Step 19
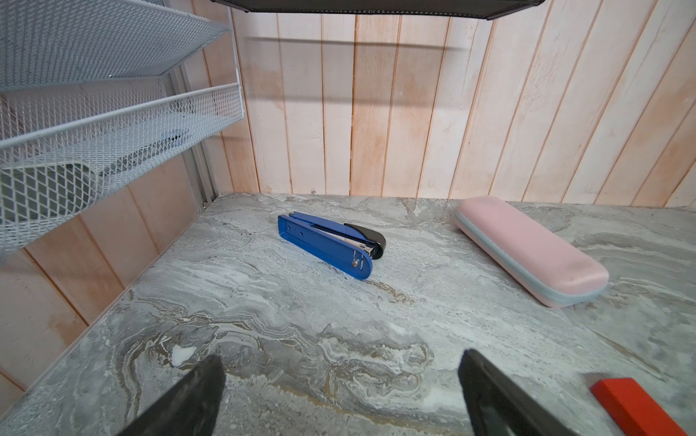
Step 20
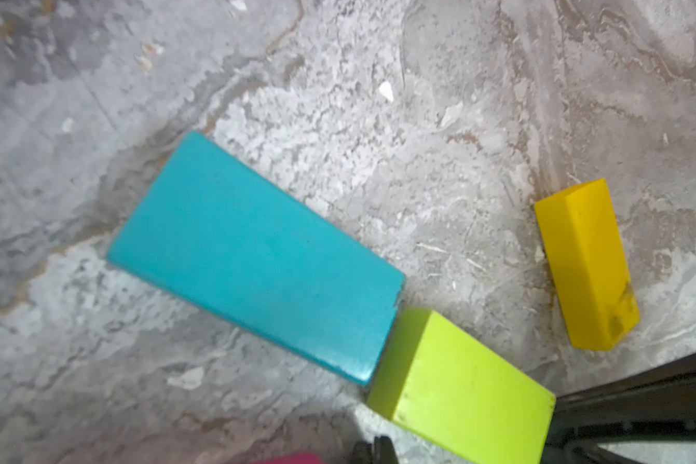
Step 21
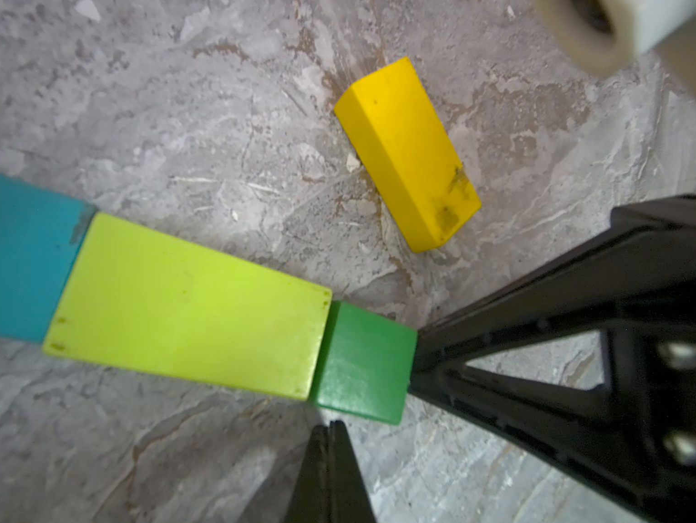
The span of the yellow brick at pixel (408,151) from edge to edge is 32 millimeters.
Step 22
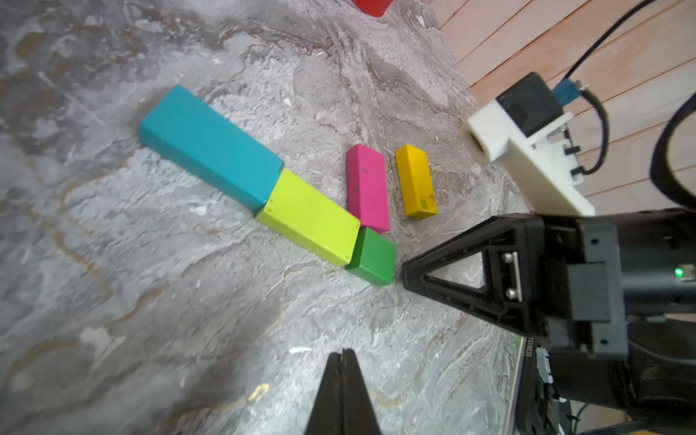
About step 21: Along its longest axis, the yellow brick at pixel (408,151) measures 59 millimeters.
